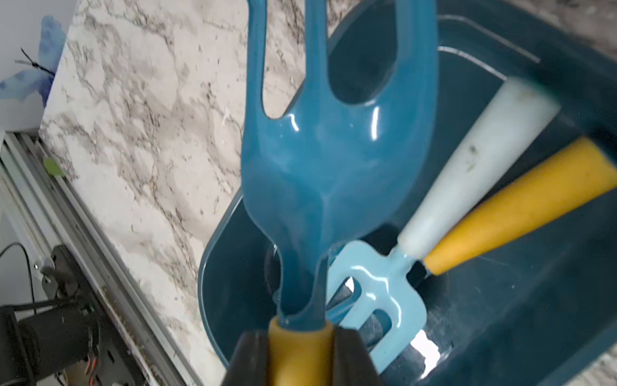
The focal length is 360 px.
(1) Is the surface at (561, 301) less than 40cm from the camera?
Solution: Yes
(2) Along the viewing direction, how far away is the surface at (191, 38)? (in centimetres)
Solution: ~31.4cm
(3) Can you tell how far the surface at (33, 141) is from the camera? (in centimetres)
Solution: ~52.5cm
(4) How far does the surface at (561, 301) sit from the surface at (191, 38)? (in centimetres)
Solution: ~32.1cm
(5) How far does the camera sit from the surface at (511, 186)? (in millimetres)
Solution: ~194mm
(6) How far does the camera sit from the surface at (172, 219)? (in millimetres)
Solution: ~351mm
